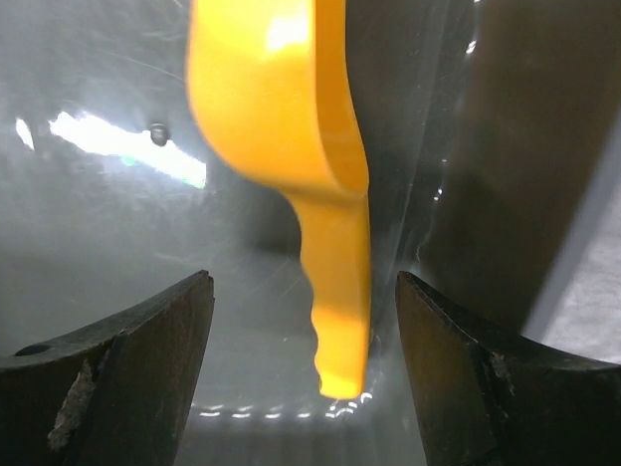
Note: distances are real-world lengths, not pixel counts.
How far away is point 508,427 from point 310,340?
14.5 centimetres

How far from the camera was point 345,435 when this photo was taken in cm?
21.2

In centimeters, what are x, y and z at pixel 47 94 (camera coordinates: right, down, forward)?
(-9.8, -5.2, 14.5)

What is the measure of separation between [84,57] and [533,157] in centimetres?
15.1

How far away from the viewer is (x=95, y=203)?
167mm

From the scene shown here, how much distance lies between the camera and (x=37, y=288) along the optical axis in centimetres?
19.1

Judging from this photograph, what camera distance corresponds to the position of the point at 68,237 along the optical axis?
176mm

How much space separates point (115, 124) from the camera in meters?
0.149

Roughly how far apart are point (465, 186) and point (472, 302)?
0.041m

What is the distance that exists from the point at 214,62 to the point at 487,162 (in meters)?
0.089

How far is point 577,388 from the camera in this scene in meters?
0.045

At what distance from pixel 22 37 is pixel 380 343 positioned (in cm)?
19.5

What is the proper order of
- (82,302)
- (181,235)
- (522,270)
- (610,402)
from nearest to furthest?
(610,402), (522,270), (181,235), (82,302)

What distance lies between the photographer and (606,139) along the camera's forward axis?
0.084 meters

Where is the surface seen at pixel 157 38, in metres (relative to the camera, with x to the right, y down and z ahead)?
(-0.053, -0.067, 0.134)

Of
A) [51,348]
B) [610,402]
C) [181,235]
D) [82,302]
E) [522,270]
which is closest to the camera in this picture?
[610,402]

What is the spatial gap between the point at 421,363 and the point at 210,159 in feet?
0.351

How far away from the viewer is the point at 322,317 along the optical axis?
154 millimetres

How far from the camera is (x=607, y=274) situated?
17.6 cm

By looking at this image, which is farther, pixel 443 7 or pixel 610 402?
pixel 443 7

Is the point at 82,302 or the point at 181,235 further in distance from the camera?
the point at 82,302

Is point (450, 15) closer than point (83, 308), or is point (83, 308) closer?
point (450, 15)

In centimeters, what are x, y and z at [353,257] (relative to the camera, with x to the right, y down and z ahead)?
(1.5, 0.8, 13.3)
